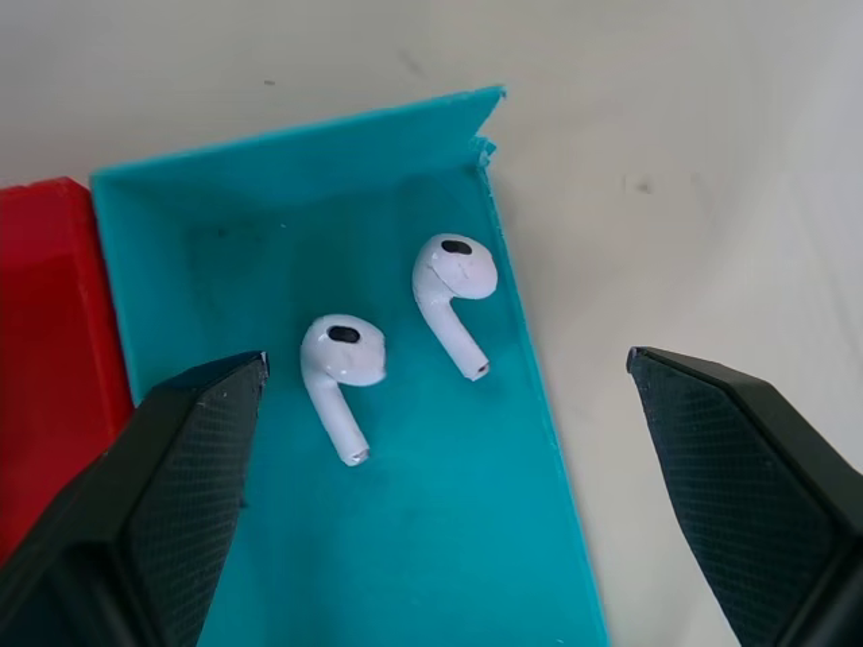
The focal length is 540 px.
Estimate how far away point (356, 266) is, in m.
0.154
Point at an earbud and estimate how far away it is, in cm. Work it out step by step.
Location: (343, 351)
Edges: (343, 316), (343, 461)
Size in the image = 461 - 316 = 145 px
Actual size ≈ 3.9 cm
Depth = focal length * actual size / size in the image = 540 * 3.9 / 145 = 14.5 cm
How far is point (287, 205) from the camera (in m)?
0.153
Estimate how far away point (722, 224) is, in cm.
16.7
